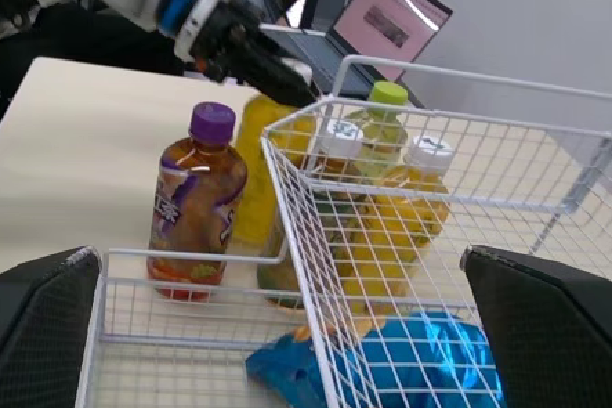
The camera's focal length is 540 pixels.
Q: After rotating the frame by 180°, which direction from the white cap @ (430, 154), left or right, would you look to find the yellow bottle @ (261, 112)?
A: right
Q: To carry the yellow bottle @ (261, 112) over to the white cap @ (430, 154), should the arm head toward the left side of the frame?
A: no
